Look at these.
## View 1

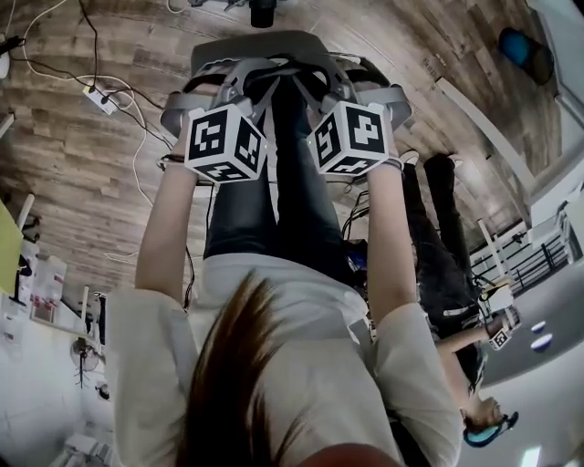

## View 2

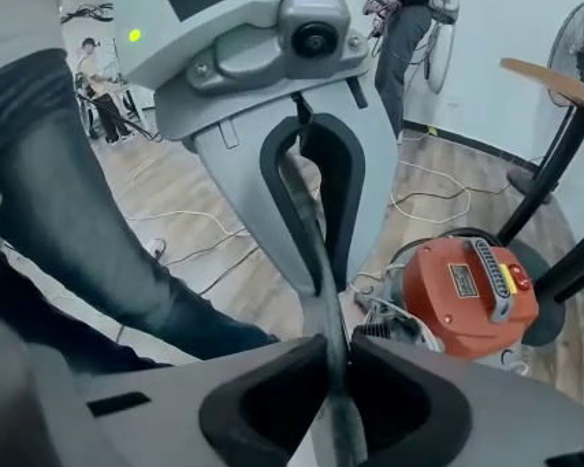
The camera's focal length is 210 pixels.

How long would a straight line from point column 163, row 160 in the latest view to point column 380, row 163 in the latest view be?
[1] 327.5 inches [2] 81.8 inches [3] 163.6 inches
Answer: [2] 81.8 inches
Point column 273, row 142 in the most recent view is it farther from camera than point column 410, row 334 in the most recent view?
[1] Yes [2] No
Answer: [2] No
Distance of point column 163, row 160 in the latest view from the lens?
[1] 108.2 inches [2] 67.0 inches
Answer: [2] 67.0 inches
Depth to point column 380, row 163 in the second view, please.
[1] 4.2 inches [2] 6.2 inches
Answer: [1] 4.2 inches
